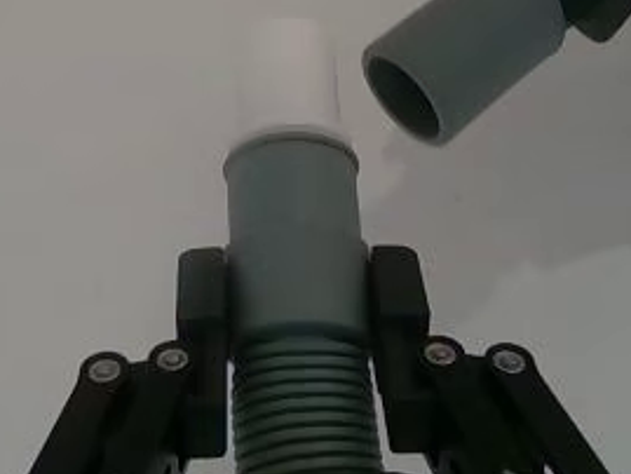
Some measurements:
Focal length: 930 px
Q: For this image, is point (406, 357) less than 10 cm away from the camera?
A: no
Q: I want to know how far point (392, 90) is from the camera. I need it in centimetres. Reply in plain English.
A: The distance from the camera to point (392, 90) is 18.7 cm.
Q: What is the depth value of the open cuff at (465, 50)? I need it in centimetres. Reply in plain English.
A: From where the picture was taken, the open cuff at (465, 50) is about 17.4 cm away.
